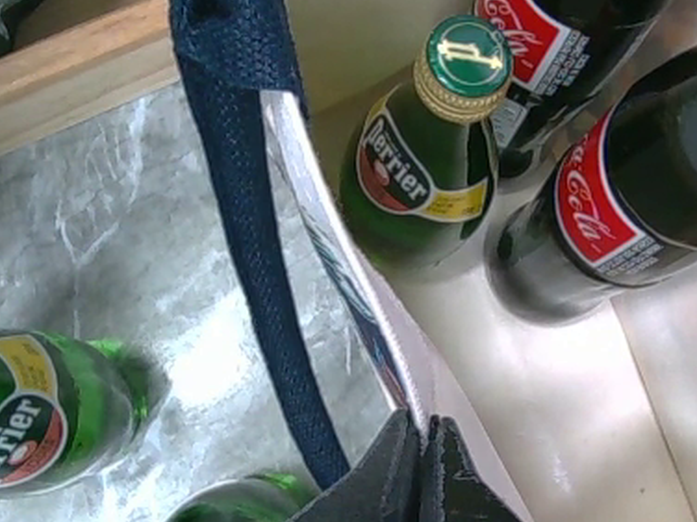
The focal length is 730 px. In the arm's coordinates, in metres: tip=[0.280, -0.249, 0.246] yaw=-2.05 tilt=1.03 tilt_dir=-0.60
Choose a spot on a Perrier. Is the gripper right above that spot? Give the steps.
Perrier: pixel (425, 156)
Spot straight below the gripper: (358, 436)
Error right in the image ≈ 0.011 m
Error up in the image ≈ 0.095 m
Image right, in the arm's axes = (cos(yaw), sin(yaw)) = (cos(-2.05), sin(-2.05)) = (-0.461, -0.887)
Image up, in the arm's axes = (-sin(yaw), cos(yaw)) = (0.887, -0.461)
Move = error right × image right + error up × image up = 0.011 × (-0.461, -0.887) + 0.095 × (0.887, -0.461) = (0.079, -0.054) m
Target = tip + move = (0.280, -0.249) + (0.079, -0.054) = (0.359, -0.303) m
Length of the move = √(0.079² + (-0.054)²) = 0.096 m
Lined up (within 0.02 m)? 0.096 ≥ 0.02, so no
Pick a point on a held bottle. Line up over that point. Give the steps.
Held bottle: pixel (655, 174)
Spot straight below the gripper: (358, 436)
Error right in the image ≈ 0.070 m
Error up in the image ≈ 0.074 m
Image right, in the arm's axes = (cos(yaw), sin(yaw)) = (cos(-2.05), sin(-2.05)) = (-0.461, -0.887)
Image up, in the arm's axes = (-sin(yaw), cos(yaw)) = (0.887, -0.461)
Move = error right × image right + error up × image up = 0.070 × (-0.461, -0.887) + 0.074 × (0.887, -0.461) = (0.033, -0.096) m
Target = tip + move = (0.280, -0.249) + (0.033, -0.096) = (0.313, -0.345) m
Length of the move = √(0.033² + (-0.096)²) = 0.102 m
Lined up before moving (within 0.02 m)? 0.102 ≥ 0.02, so no
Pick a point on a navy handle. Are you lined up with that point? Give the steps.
Navy handle: pixel (240, 121)
Spot straight below the gripper: (358, 436)
Error right in the image ≈ -0.039 m
Error up in the image ≈ 0.058 m
Image right, in the arm's axes = (cos(yaw), sin(yaw)) = (cos(-2.05), sin(-2.05)) = (-0.461, -0.887)
Image up, in the arm's axes = (-sin(yaw), cos(yaw)) = (0.887, -0.461)
Move = error right × image right + error up × image up = -0.039 × (-0.461, -0.887) + 0.058 × (0.887, -0.461) = (0.069, 0.008) m
Target = tip + move = (0.280, -0.249) + (0.069, 0.008) = (0.349, -0.241) m
Length of the move = √(0.069² + 0.008²) = 0.069 m
Lined up (within 0.02 m)? 0.069 ≥ 0.02, so no
